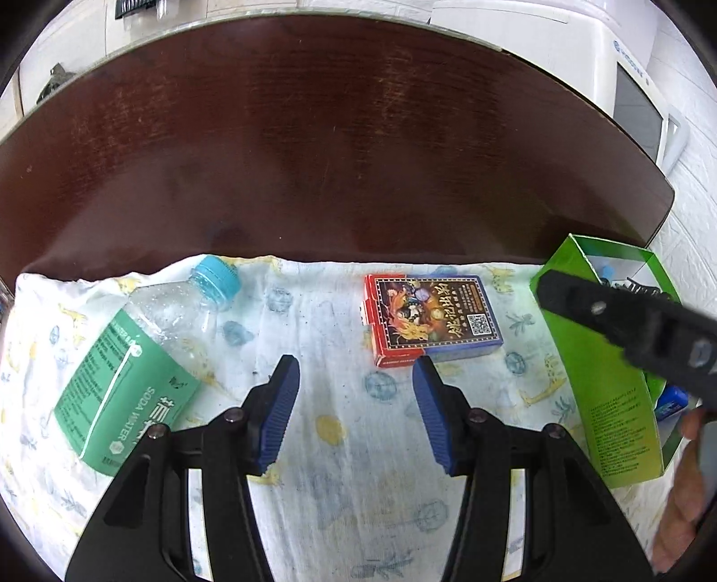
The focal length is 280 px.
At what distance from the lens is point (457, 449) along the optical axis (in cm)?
6.6

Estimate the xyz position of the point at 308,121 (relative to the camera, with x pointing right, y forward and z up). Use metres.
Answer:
(-0.027, 0.123, 0.090)

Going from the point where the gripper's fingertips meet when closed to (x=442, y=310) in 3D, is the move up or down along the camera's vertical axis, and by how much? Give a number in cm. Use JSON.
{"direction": "up", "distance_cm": 2.3}

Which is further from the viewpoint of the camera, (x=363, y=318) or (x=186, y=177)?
(x=363, y=318)

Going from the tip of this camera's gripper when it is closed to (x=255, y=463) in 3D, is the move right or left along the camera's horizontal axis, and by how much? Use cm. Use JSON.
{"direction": "left", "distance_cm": 2.9}

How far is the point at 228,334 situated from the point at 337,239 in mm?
103

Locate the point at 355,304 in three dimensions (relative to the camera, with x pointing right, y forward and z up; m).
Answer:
(-0.003, 0.206, -0.008)

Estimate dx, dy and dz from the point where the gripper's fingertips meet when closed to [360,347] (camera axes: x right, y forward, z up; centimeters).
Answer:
(0.1, 5.8, -0.3)

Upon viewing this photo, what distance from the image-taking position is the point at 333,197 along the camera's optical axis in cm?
16.4

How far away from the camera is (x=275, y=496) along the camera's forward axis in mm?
122

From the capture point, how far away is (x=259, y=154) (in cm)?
13.2

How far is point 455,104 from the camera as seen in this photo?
0.12m

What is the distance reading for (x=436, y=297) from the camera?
19.1cm

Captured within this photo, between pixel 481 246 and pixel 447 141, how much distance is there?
105mm

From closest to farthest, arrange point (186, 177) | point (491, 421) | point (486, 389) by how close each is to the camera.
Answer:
point (491, 421), point (186, 177), point (486, 389)

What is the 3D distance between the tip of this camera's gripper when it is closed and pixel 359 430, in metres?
0.06

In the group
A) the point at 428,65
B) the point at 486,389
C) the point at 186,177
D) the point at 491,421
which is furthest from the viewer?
the point at 486,389

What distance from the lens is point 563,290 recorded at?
9.8cm

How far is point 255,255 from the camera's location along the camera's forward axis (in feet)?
0.63

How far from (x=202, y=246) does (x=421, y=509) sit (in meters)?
0.23

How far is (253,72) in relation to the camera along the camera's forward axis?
0.309 feet

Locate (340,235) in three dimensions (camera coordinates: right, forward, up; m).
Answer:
(-0.013, 0.190, 0.041)

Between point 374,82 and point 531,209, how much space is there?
160 millimetres

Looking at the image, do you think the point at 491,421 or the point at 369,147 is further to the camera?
the point at 369,147

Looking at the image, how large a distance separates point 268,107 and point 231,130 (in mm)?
24

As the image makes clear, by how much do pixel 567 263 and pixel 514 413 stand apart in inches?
5.57

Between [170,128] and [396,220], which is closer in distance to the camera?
[170,128]
